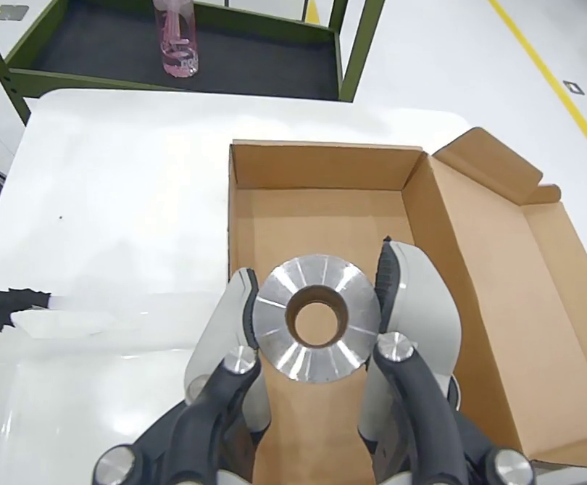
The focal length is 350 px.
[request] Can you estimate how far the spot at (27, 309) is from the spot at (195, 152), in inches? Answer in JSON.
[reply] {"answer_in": 10.4}
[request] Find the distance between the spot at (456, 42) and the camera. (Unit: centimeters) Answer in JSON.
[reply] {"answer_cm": 192.3}
